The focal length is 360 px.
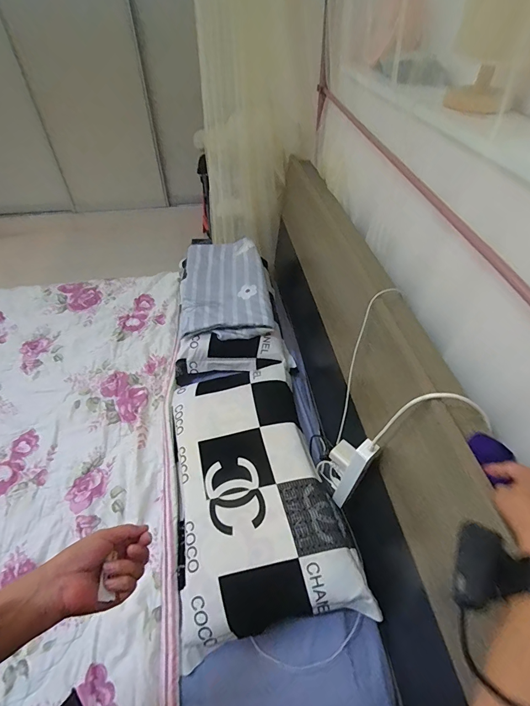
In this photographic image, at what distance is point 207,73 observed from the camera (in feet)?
3.785

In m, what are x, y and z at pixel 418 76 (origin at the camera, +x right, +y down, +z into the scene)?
(0.297, -0.536, 0.693)

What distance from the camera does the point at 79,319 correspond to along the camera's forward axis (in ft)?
4.319

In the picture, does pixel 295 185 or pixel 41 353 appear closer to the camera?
pixel 41 353

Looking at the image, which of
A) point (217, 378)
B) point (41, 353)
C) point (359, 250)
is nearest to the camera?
point (359, 250)

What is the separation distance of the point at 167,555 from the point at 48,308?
41.54 inches

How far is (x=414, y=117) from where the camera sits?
2.336 feet

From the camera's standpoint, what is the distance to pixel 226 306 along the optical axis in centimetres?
117.9

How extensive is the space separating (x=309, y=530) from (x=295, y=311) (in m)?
0.792

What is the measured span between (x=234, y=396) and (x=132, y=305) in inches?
25.15

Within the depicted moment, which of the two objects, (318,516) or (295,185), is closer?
(318,516)

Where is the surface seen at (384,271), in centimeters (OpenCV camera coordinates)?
(29.2, -19.9, 87.3)

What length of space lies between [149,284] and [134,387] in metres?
0.516

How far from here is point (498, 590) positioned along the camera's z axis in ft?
1.021

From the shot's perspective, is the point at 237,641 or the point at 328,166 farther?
the point at 328,166

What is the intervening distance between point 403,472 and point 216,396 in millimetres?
533

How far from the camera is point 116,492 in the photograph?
2.888 feet

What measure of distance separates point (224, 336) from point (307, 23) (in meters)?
1.099

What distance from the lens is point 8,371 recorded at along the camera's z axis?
116.7cm

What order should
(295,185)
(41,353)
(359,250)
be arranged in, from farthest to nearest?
(295,185)
(41,353)
(359,250)

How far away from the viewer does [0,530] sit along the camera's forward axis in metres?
0.836

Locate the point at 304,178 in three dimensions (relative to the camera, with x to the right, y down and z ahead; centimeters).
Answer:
(14.4, -63.4, 130.3)

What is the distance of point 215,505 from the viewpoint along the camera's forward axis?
0.791m
